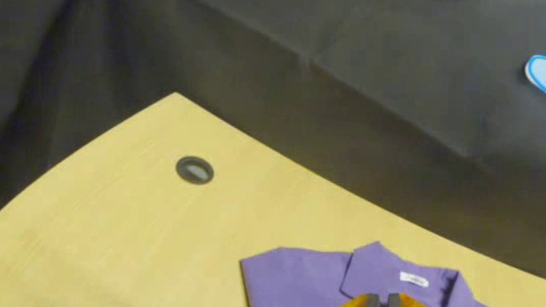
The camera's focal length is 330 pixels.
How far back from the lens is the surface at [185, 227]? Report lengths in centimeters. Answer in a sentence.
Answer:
The surface at [185, 227] lies at roughly 41 cm from the camera.
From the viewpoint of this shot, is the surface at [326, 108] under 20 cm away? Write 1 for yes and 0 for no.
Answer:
0
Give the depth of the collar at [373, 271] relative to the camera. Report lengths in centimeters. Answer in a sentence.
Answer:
Along the camera's viewing axis, the collar at [373, 271] is 43 cm out.
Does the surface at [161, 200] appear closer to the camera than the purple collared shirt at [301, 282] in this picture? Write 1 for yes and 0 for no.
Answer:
0
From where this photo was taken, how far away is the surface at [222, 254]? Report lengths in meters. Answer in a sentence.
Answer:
Seen from the camera, the surface at [222, 254] lies at a depth of 0.39 m.
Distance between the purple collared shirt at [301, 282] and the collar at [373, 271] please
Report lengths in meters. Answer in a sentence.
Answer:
As the crow flies, the purple collared shirt at [301, 282] to the collar at [373, 271] is 0.13 m.
